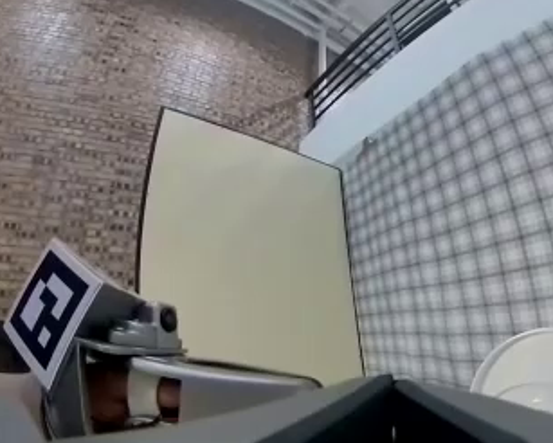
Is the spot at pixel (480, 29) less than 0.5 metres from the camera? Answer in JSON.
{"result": false}
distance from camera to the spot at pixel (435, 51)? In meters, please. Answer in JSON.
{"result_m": 1.56}
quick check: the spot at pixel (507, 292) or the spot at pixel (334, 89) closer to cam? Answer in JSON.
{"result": "spot at pixel (507, 292)"}
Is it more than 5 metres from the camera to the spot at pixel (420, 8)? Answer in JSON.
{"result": false}
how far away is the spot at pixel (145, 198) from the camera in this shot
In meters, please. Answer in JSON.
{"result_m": 0.96}
